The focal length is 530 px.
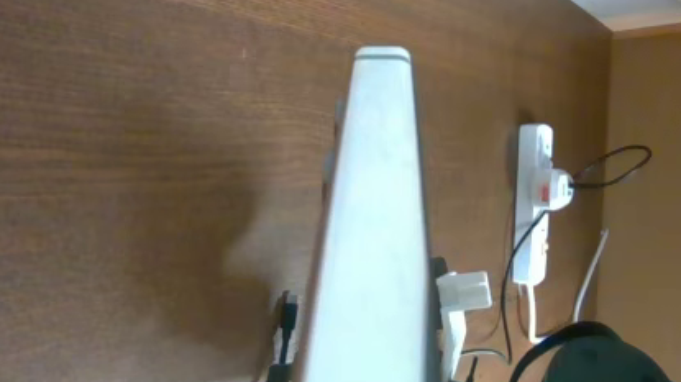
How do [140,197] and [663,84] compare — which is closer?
[140,197]

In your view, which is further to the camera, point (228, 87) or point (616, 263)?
point (616, 263)

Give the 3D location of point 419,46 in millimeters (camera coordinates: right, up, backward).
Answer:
(73, 131, -492)

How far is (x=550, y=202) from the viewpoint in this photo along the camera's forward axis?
0.626 meters

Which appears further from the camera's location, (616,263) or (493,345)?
(616,263)

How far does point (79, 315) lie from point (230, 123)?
0.456ft

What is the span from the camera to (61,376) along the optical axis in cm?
27.0

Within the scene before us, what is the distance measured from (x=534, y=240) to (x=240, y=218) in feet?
1.457

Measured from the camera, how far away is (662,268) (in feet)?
2.952

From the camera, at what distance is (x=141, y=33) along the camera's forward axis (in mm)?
298

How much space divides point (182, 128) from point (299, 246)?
12.0 centimetres

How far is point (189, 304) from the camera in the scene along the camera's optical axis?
12.72 inches

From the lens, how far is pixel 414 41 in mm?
485

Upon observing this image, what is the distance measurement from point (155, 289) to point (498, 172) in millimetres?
438

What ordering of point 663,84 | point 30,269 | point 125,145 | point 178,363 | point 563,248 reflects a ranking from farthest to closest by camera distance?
point 663,84 → point 563,248 → point 178,363 → point 125,145 → point 30,269

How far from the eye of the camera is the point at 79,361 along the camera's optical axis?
0.908ft

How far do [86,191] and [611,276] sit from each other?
95.2 cm

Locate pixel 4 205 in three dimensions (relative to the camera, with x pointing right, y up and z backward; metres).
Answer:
(-0.151, -0.007, -0.253)

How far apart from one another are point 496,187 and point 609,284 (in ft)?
1.666

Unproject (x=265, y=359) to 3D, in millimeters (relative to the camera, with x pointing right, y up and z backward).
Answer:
(-52, -117, -368)

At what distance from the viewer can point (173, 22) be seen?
12.28 inches

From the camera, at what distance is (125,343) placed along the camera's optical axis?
11.60 inches

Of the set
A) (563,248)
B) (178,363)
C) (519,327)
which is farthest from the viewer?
(563,248)
